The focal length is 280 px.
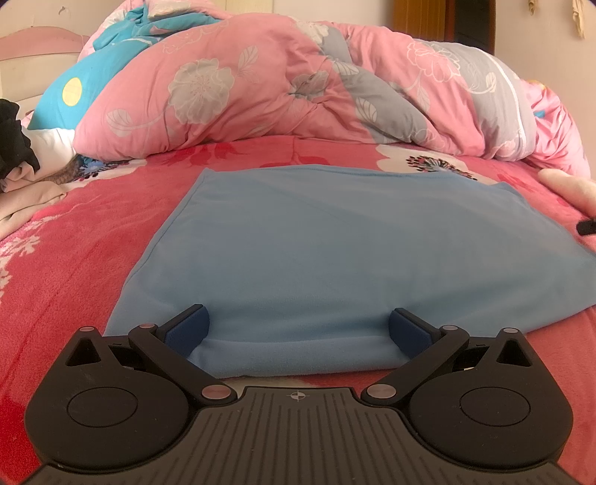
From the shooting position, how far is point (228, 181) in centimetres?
29.1

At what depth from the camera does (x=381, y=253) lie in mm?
188

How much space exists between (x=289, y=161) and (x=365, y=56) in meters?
0.30

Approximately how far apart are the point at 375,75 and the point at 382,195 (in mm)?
319

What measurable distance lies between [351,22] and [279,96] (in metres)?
2.24

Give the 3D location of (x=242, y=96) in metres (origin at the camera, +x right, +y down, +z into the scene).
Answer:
(-0.082, -0.219, 0.362)

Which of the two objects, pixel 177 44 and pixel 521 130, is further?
pixel 521 130

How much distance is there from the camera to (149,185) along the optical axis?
303 mm

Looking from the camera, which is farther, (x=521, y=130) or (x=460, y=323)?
(x=521, y=130)

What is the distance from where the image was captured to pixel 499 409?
0.04 metres

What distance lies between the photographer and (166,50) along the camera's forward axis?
322 millimetres

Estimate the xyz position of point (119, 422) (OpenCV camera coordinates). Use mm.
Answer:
(-39, 39, 42)

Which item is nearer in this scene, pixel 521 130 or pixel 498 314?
pixel 498 314

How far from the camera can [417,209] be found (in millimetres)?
252

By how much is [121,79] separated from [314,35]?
361 millimetres

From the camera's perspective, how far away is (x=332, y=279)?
16.3 centimetres

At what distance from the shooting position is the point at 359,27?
451mm

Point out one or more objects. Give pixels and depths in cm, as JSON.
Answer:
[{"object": "bunched pink-grey quilt", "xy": [298, 86], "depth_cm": 43.8}, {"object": "blue garment", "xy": [335, 254], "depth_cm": 18.6}, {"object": "red floral blanket", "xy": [75, 261], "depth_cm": 16.2}]
